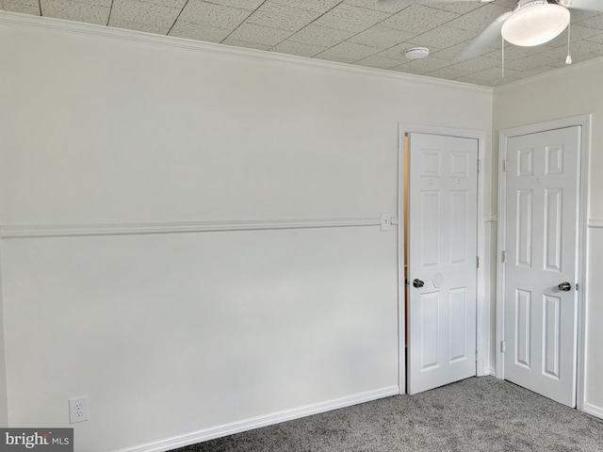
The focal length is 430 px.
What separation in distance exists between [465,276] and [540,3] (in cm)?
230

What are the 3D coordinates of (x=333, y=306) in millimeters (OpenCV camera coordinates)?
(218, 556, 2963)

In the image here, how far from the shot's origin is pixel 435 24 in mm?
2184

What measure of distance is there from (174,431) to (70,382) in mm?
664

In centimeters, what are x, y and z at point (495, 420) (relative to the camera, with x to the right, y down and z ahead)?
(129, 130, 287)

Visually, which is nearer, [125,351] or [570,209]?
[125,351]

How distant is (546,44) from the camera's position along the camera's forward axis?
2.49m

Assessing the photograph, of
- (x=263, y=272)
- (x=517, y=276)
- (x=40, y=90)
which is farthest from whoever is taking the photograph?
(x=517, y=276)

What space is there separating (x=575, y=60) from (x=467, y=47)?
1380mm

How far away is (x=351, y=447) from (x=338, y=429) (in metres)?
0.21

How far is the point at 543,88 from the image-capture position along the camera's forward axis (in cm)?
315

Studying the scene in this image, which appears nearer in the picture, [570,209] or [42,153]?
[42,153]

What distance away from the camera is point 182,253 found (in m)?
2.50

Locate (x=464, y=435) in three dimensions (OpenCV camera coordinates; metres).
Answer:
(1.02, 1.31, 2.69)

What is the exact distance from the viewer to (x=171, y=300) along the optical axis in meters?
2.49

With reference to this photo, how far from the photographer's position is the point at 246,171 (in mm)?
2645

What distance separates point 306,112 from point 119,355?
185cm

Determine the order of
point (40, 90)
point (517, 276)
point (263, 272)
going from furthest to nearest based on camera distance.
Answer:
point (517, 276) > point (263, 272) > point (40, 90)

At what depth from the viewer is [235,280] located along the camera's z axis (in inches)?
104

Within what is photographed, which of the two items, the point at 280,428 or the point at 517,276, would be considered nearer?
the point at 280,428

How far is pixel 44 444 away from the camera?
7.20 feet

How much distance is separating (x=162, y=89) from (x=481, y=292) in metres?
2.88

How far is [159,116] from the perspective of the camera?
7.91 ft
